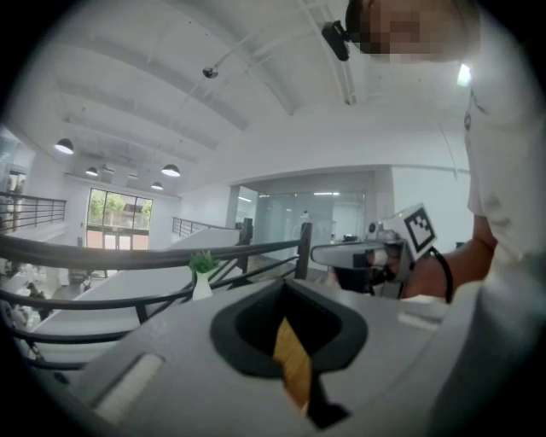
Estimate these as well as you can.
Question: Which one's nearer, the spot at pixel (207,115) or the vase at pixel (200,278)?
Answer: the vase at pixel (200,278)

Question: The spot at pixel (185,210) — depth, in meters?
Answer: 5.400 m

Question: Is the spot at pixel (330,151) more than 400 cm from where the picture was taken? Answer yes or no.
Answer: no

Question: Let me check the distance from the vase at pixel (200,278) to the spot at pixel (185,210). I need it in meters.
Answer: 6.393 m

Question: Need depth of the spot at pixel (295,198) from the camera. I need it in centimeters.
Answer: 461.3 cm

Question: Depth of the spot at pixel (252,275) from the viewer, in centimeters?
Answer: 103.5 cm

